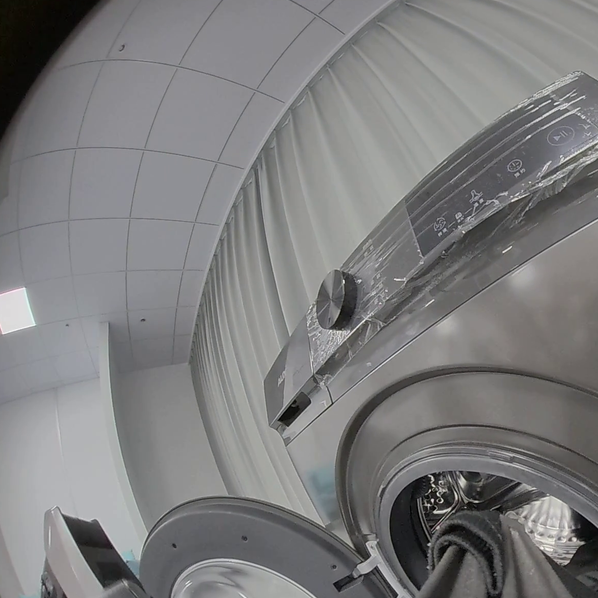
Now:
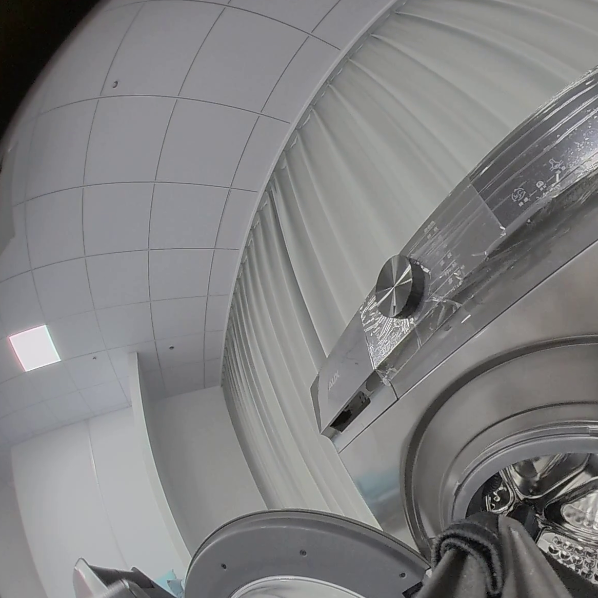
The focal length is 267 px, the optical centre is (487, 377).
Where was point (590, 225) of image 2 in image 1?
[500, 260]
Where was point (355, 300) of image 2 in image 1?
hidden
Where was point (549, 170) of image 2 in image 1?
[469, 201]
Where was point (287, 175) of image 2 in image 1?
[275, 155]
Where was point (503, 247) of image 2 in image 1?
[422, 274]
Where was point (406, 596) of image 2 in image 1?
[339, 586]
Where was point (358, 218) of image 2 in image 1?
[336, 209]
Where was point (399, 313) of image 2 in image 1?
[333, 325]
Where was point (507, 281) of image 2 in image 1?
[424, 307]
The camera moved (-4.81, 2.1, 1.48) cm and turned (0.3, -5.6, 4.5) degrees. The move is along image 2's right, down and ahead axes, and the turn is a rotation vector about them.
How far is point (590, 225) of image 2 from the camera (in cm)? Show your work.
In image 1: (500, 260)
Lens distortion: too large to triangulate
Depth ≈ 15.4 cm
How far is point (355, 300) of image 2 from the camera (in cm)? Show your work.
In image 1: hidden, so can't triangulate
Depth ≈ 101.2 cm
